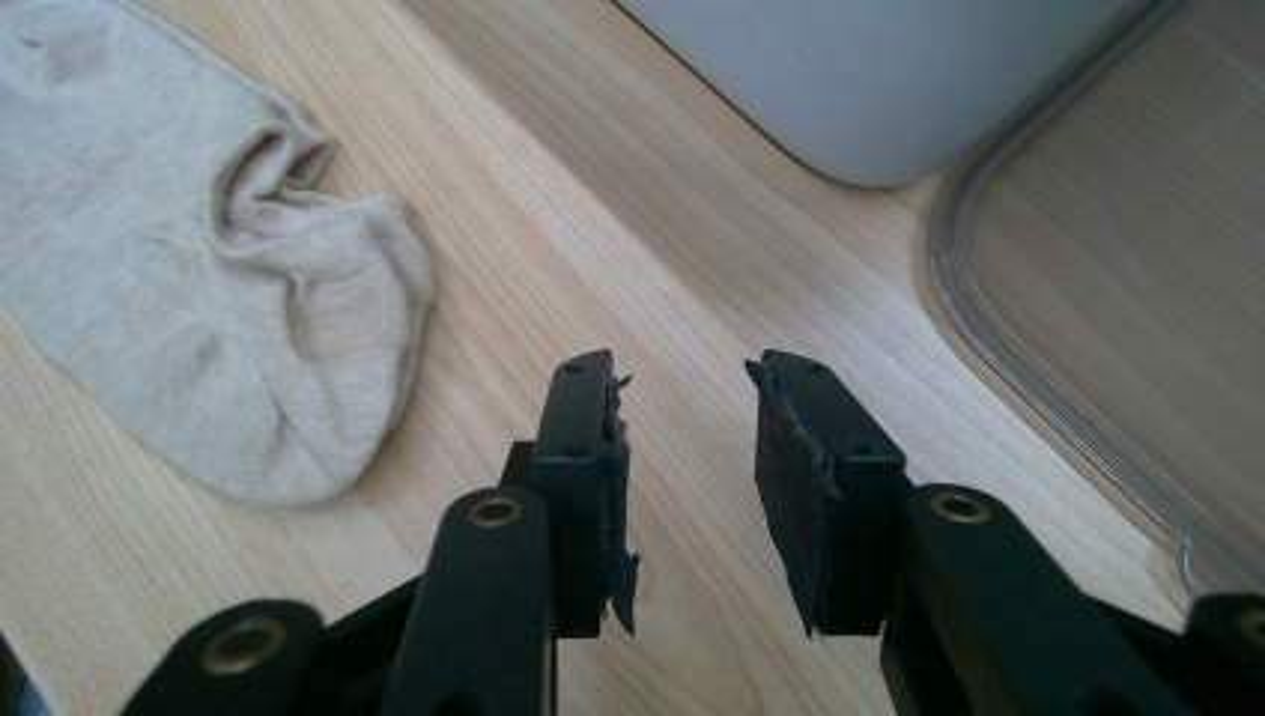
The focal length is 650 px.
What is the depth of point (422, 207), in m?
0.174
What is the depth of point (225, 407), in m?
0.159
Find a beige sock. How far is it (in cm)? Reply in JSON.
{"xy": [216, 290], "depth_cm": 16.9}
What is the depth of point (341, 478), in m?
0.156
